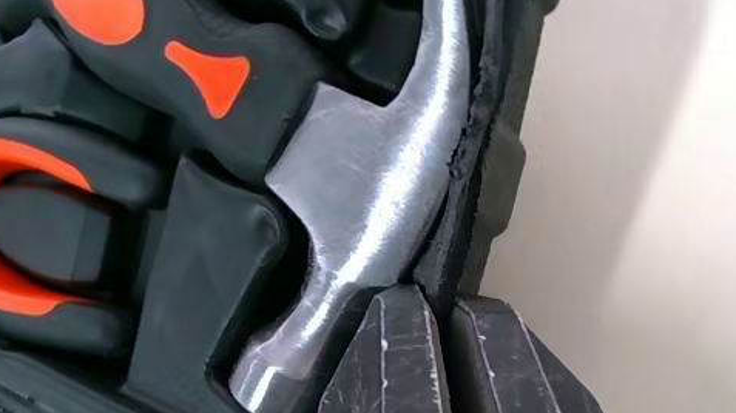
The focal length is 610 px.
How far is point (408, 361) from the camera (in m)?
0.074
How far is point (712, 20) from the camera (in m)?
0.144
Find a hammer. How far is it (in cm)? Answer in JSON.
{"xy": [369, 185], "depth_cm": 10.7}
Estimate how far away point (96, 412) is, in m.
0.139
